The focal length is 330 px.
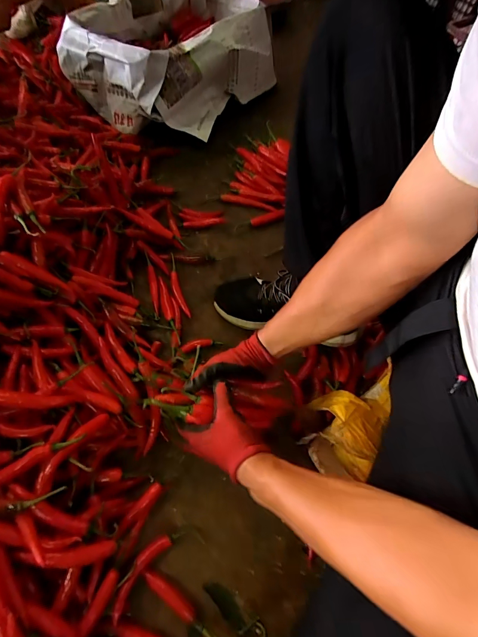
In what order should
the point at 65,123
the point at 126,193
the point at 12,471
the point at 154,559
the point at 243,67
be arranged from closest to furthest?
the point at 12,471
the point at 154,559
the point at 126,193
the point at 65,123
the point at 243,67

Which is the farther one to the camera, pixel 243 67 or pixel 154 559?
pixel 243 67

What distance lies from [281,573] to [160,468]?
22.9cm

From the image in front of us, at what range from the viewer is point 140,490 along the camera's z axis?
533 mm

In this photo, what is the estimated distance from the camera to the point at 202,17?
999 millimetres

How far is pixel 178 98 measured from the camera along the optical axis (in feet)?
2.624

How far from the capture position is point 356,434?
48.0 cm

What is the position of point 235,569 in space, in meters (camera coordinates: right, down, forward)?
(-0.008, 0.362, 0.523)

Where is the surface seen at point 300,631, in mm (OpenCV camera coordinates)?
(65, 341, 404)

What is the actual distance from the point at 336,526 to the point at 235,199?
2.242 feet

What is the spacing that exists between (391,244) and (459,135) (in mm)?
114

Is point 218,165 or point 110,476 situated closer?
point 110,476

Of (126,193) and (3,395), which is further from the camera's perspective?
(126,193)

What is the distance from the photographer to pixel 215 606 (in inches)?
19.47

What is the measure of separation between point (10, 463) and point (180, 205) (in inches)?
23.86

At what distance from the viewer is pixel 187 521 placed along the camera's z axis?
0.538 meters

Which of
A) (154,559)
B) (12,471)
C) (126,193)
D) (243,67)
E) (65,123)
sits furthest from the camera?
(243,67)

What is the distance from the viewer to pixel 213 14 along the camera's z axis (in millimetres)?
990

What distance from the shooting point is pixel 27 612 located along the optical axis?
0.398 m

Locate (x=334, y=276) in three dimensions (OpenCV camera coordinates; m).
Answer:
(0.110, -0.052, 0.397)

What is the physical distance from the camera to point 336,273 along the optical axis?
0.394 m

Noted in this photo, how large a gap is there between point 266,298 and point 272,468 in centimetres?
29.2

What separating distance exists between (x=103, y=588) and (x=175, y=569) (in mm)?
103
